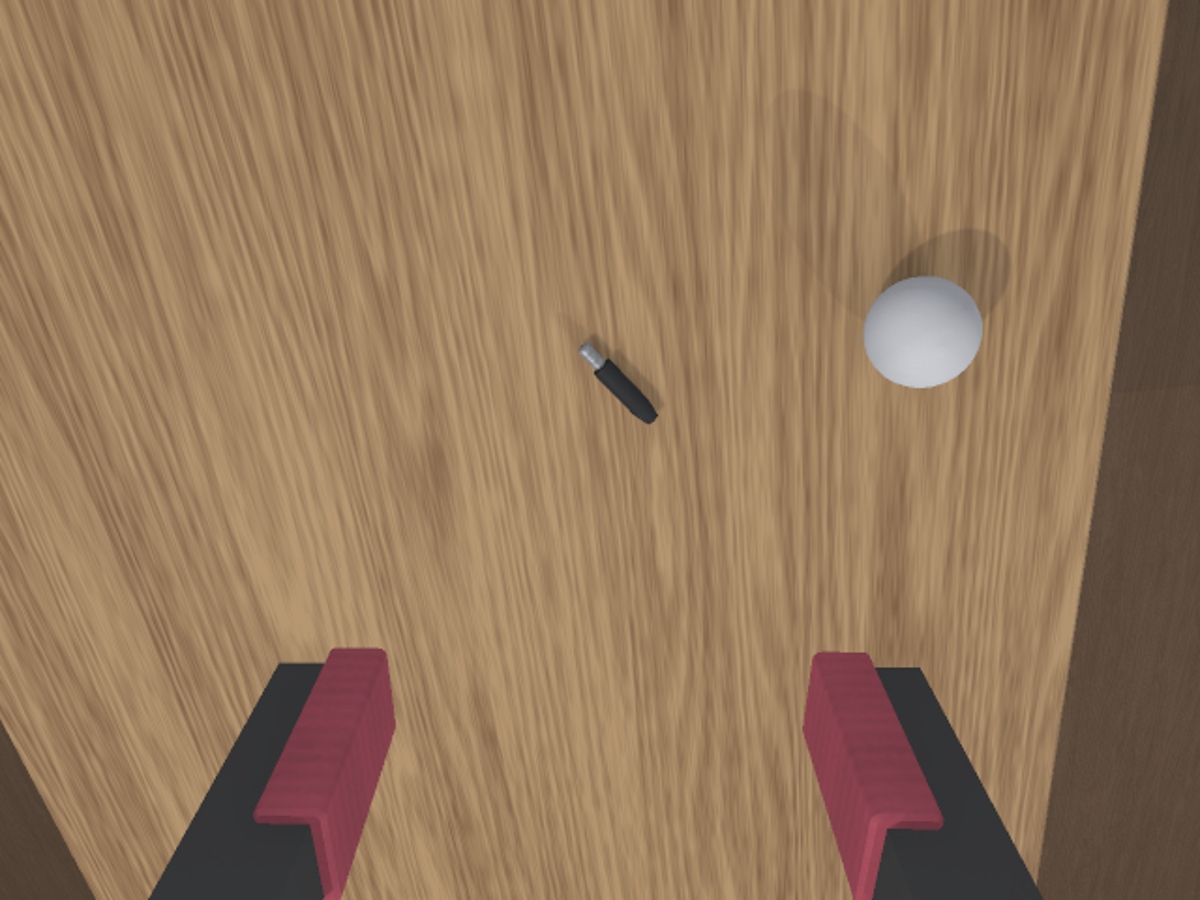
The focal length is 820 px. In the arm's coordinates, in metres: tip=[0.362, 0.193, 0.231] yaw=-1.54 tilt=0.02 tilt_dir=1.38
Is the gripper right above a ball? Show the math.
Ball: at (923, 332)
Going straight down, the gripper lands at: (614, 279)
Offset right in the picture ≈ 0.105 m
Offset up in the picture ≈ -0.008 m
Picture right, in the arm's axes = (cos(yaw), sin(yaw)) = (cos(-1.54), sin(-1.54)) = (0.031, -1.000)
Picture up, in the arm's axes = (-sin(yaw), cos(yaw)) = (1.000, 0.031)
Move = offset right × picture right + offset up × picture up = 0.105 × (0.031, -1.000) + (-0.008) × (1.000, 0.031) = (-0.005, -0.105) m
New position = tip + move = (0.362, 0.193) + (-0.005, -0.105) = (0.357, 0.088) m
Length of the move = √((-0.005)² + (-0.105)²) = 0.105 m
Lined up (within 0.02 m)? 0.105 ≥ 0.02, so no
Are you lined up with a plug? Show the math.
Plug: at (619, 385)
Going straight down, the gripper lands at: (614, 279)
Offset right in the picture ≈ 0.003 m
Offset up in the picture ≈ -0.039 m
Picture right, in the arm's axes = (cos(yaw), sin(yaw)) = (cos(-1.54), sin(-1.54)) = (0.031, -1.000)
Picture up, in the arm's axes = (-sin(yaw), cos(yaw)) = (1.000, 0.031)
Move = offset right × picture right + offset up × picture up = 0.003 × (0.031, -1.000) + (-0.039) × (1.000, 0.031) = (-0.039, -0.004) m
New position = tip + move = (0.362, 0.193) + (-0.039, -0.004) = (0.323, 0.189) m
Length of the move = √((-0.039)² + (-0.004)²) = 0.039 m
Lined up (within 0.02 m)? 0.039 ≥ 0.02, so no
